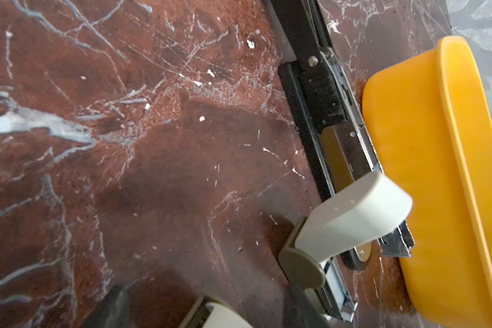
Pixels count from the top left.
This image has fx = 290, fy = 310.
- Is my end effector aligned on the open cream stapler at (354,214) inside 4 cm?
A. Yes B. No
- B
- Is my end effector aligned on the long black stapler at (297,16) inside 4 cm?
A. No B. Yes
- A
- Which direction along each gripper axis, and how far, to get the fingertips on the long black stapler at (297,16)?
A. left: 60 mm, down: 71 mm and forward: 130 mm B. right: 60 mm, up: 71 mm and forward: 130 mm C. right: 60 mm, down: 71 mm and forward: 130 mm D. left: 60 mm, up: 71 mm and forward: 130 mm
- B
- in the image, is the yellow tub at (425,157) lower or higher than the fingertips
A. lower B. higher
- B
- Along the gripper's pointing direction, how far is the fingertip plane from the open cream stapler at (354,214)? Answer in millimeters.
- 29 mm.
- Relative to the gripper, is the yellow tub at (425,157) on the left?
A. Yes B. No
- B
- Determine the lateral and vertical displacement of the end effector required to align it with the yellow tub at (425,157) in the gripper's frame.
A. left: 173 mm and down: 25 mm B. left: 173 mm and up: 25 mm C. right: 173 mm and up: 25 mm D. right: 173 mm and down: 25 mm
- D
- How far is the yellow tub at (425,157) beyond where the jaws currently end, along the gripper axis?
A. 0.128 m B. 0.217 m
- A
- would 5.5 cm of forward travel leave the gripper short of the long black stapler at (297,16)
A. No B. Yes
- B
